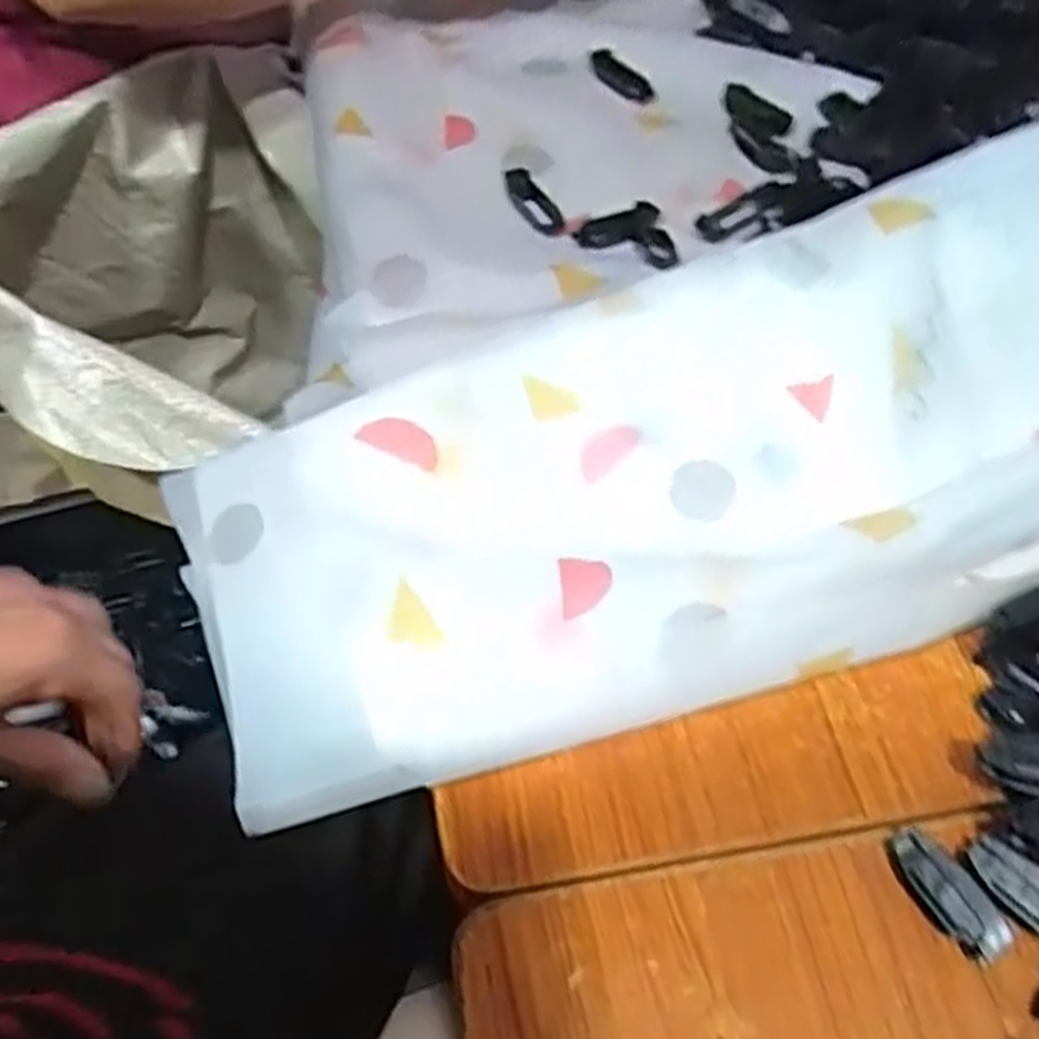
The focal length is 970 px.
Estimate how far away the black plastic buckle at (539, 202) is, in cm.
56.5
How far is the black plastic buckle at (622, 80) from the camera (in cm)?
64.1
